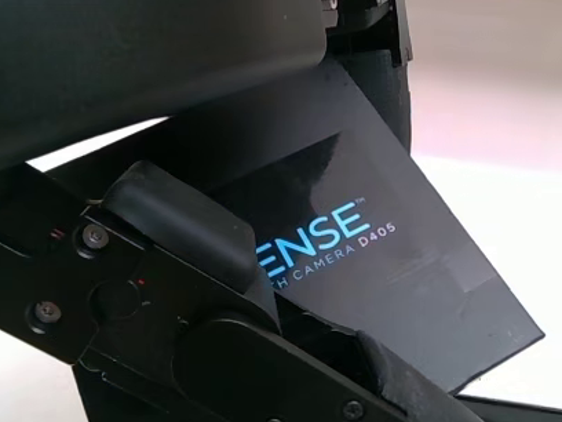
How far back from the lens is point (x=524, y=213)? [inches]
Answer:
14.7 inches.
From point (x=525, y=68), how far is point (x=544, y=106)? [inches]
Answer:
1.5 inches.
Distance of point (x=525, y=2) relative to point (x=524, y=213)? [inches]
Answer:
7.4 inches.
